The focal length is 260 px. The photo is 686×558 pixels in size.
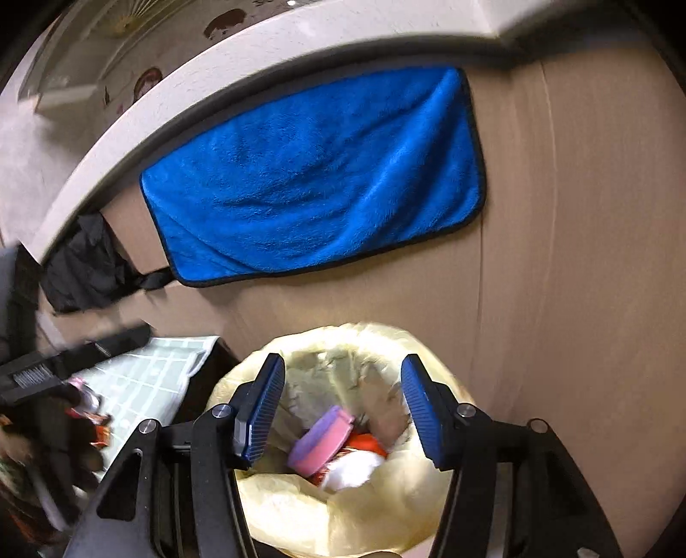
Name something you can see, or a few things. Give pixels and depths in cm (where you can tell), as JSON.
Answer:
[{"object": "blue towel", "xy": [317, 175], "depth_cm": 21.7}, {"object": "pale green checked cloth", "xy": [149, 382], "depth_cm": 29.3}, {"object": "brown cabinet", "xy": [579, 257]}, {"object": "black cloth", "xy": [86, 265]}]

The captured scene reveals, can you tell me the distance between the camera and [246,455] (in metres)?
0.061

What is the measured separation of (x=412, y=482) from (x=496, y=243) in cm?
23.1

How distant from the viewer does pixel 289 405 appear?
0.310m

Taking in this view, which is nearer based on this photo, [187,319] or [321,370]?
[321,370]

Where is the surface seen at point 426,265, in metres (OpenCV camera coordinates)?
(0.087, -0.025, 0.261)

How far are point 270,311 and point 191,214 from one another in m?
0.150

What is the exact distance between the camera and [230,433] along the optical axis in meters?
0.068

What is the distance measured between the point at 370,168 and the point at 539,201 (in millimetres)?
157

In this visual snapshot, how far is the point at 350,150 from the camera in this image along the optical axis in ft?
0.662

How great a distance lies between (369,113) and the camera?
0.183 meters

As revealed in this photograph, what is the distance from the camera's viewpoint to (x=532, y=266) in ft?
0.707

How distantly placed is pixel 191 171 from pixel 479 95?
0.943 ft

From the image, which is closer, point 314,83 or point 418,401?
point 418,401

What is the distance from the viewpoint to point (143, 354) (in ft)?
1.157

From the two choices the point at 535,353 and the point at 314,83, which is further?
the point at 535,353

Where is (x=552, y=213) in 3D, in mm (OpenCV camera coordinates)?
(176, -64, 160)

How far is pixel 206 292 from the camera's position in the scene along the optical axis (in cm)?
31.8
